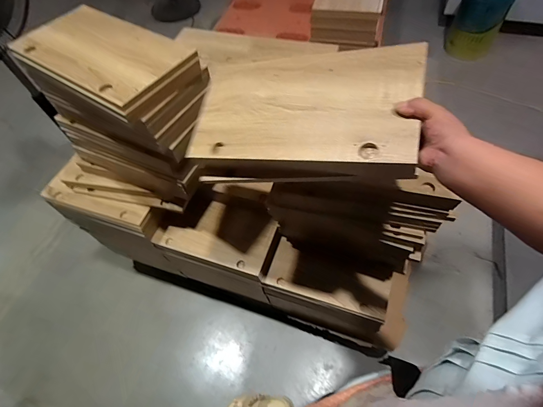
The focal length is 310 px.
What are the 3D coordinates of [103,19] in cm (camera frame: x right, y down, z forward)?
(-36.6, -40.1, 68.0)

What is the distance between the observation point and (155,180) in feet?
2.657

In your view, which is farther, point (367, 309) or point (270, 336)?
point (270, 336)

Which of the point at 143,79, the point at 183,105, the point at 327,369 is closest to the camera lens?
the point at 143,79

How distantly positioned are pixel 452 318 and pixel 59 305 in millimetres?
1633

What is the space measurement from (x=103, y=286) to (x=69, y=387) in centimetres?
39.6

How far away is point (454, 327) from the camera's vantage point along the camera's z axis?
1.200 meters

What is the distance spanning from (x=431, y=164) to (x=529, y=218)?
124 millimetres

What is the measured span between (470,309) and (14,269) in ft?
6.849

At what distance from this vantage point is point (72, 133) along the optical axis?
2.639ft

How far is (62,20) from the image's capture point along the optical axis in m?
0.678

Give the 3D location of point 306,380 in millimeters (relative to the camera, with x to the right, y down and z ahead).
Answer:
(131, 662, 1168)

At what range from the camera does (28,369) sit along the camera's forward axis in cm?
123.4

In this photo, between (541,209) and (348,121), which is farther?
(348,121)

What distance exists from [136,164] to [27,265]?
1215mm

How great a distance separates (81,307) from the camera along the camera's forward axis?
137.5cm

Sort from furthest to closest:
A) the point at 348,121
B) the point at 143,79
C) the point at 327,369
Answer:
the point at 327,369 > the point at 143,79 > the point at 348,121

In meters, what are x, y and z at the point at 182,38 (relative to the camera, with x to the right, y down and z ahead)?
(-0.376, -0.699, 1.321)

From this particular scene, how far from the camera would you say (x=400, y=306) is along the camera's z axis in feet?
4.018

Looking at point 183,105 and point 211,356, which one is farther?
point 211,356

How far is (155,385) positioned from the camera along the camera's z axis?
1.227 m

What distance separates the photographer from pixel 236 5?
231.3 cm

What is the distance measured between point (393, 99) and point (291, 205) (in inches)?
14.03
